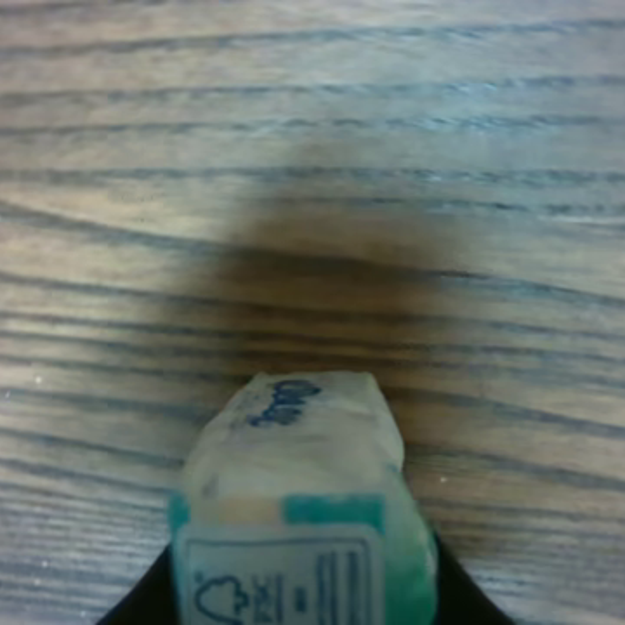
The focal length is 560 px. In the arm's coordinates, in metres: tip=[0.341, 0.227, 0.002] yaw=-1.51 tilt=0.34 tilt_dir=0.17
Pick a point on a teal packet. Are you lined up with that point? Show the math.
Teal packet: at (304, 549)
Spot straight below the gripper: (326, 493)
Offset right in the image ≈ 0.000 m
Offset up in the image ≈ 0.013 m, ignoring height (the point only appears below the landing spot because of the viewpoint)
Image right, in the arm's axes = (cos(yaw), sin(yaw)) = (cos(-1.51), sin(-1.51)) = (0.061, -0.998)
Image up, in the arm's axes = (-sin(yaw), cos(yaw)) = (0.998, 0.061)
Move = offset right · image right + offset up · image up = 0.000 · (0.061, -0.998) + 0.013 · (0.998, 0.061) = (0.013, 0.001) m
Goal = tip + move = (0.341, 0.227) + (0.013, 0.001) = (0.354, 0.228) m
Distance to move = √(0.013² + 0.001²) = 0.013 m
Lined up (within 0.02 m)? 0.013 < 0.02, so yes
